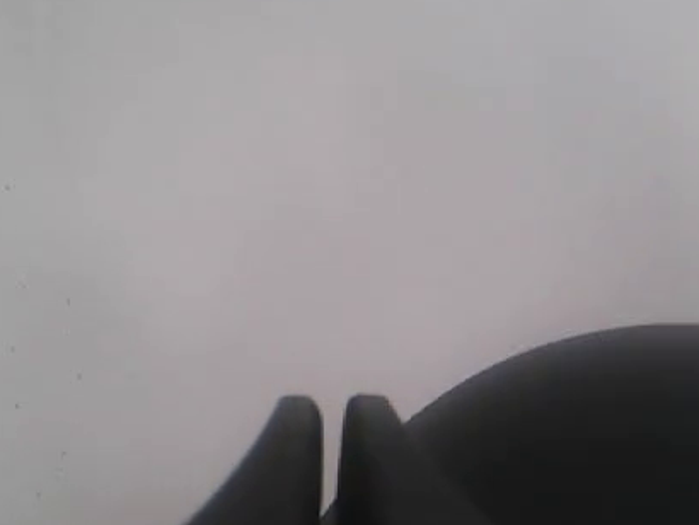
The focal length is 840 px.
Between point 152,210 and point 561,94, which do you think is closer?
point 152,210

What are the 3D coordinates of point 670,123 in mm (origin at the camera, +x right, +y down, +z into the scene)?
(289, -125, 762)

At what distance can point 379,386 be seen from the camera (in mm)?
636

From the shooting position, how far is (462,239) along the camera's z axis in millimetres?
670

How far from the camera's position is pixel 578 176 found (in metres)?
0.72

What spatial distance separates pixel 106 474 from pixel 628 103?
0.53 meters

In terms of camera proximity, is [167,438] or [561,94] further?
[561,94]

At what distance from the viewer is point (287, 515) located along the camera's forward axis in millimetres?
82

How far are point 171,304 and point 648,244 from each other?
427mm

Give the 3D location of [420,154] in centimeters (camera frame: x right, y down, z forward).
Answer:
(5.5, -8.5, 65.5)

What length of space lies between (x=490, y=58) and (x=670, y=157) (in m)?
0.20

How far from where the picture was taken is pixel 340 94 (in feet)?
2.06

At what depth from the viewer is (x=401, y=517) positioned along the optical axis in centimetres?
8.1

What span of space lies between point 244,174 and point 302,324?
116 millimetres

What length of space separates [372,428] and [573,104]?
0.66 m

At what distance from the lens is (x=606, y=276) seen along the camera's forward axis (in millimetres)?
728

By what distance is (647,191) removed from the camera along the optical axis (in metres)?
0.75

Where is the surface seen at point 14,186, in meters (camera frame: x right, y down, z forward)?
(-0.212, -0.048, 0.531)

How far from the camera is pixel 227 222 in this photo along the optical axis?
23.14 inches

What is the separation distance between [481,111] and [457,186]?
0.216 feet

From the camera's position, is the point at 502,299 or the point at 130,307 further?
the point at 502,299
